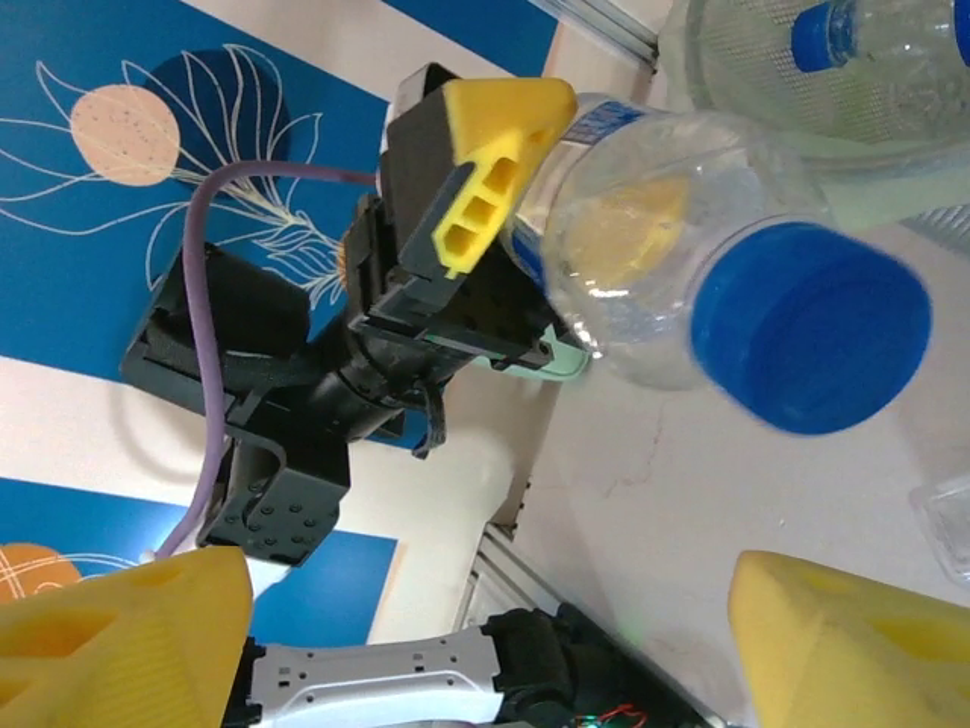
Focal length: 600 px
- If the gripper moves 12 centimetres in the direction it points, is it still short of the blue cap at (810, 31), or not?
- yes
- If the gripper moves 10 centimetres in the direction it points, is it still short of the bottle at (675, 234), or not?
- no
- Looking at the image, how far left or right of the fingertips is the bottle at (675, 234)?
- From here, 3.9 centimetres to the right.
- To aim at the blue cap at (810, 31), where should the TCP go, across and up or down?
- 16.2 centimetres to the right and 8.9 centimetres up, then it's aligned.
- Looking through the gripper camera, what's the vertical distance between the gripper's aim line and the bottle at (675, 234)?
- Move 4.0 centimetres up.
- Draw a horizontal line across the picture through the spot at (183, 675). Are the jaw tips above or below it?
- The jaw tips appear above the spot at (183, 675) in the picture.
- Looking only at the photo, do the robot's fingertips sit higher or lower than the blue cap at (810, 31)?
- The robot's fingertips are lower in the photo.
